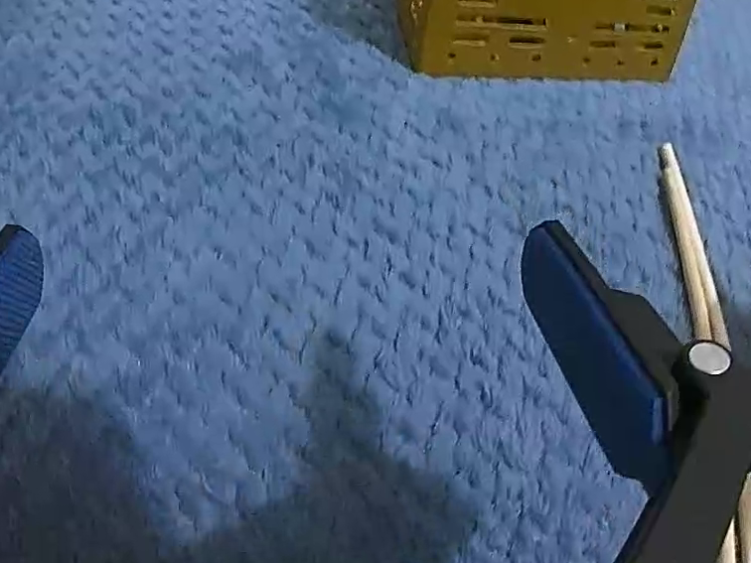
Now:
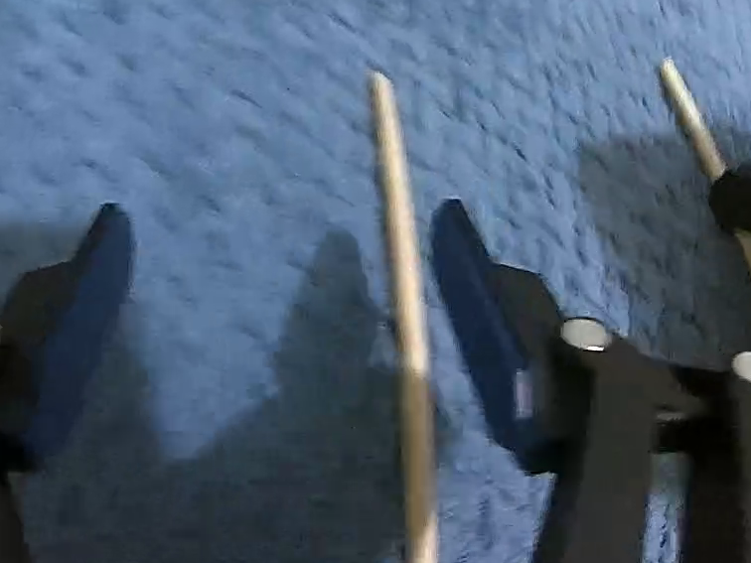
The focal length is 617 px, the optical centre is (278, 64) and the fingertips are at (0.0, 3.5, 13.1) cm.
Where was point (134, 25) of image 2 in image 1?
[469, 135]
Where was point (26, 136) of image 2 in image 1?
[413, 208]
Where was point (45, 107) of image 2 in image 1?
[421, 189]
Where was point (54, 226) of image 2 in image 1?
[454, 271]
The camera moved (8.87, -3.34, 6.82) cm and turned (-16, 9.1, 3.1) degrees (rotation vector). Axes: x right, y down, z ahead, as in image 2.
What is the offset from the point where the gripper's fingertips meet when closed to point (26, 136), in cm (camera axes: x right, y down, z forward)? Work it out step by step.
Same point in image 1: (413, 208)
Lens distortion: too large to triangulate
Depth by eye ≈ 16.8 cm
Right of the camera ≈ -7.3 cm
Down from the camera ≈ 2.1 cm
From the fingertips = (right, down, depth) − fingertips = (-7.3, 2.1, 16.8) − (0.0, 3.5, 13.1) = (-7.3, -1.4, 3.7) cm
Between the fingers? no
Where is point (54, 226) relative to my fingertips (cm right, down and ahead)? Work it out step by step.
Same point in image 1: (454, 271)
Lens distortion: too large to triangulate
Depth by eye ≈ 15.2 cm
Right of the camera ≈ -6.0 cm
Down from the camera ≈ 4.3 cm
From the fingertips = (right, down, depth) − fingertips = (-6.0, 4.3, 15.2) − (0.0, 3.5, 13.1) = (-6.0, 0.8, 2.1) cm
Between the fingers? no
